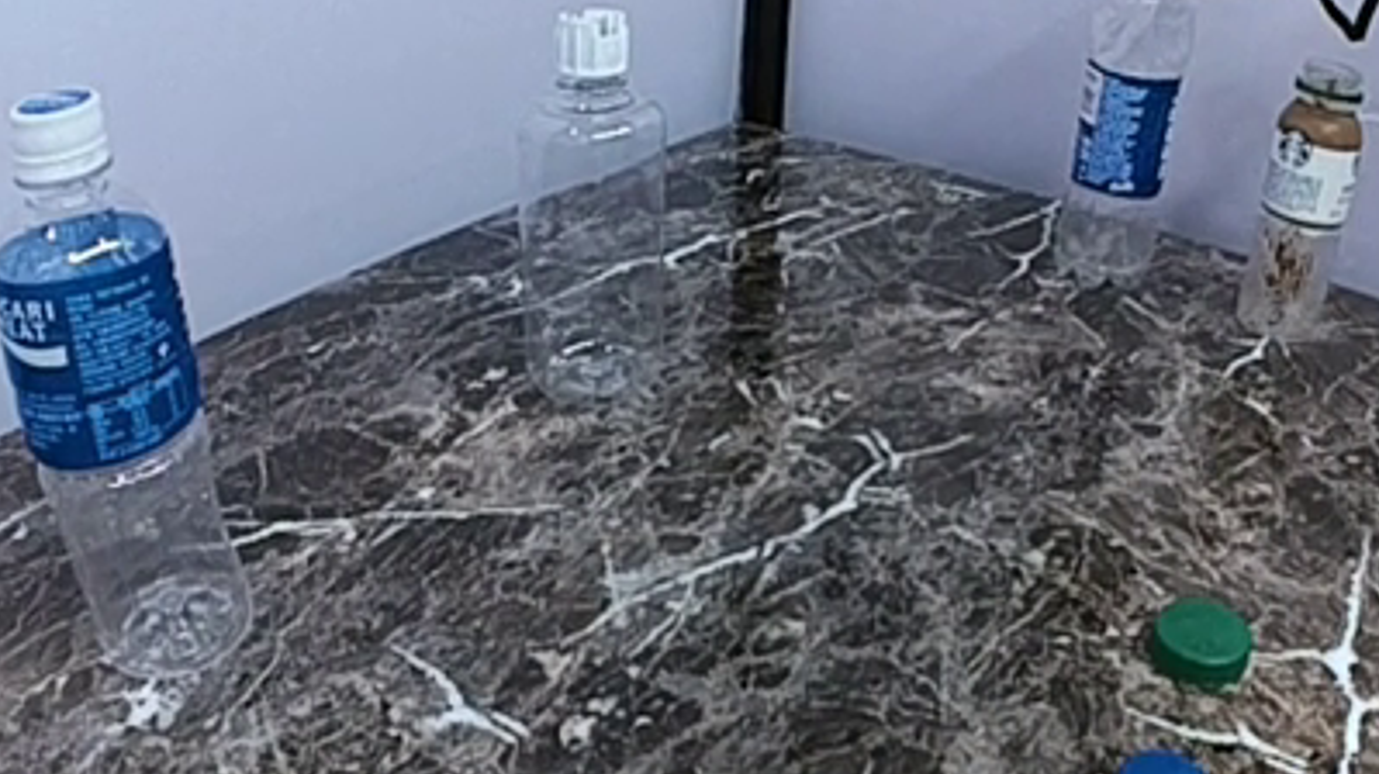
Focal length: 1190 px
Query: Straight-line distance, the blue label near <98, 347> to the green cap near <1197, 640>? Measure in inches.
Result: 15.4 inches
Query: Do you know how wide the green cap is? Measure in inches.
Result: 1.5 inches
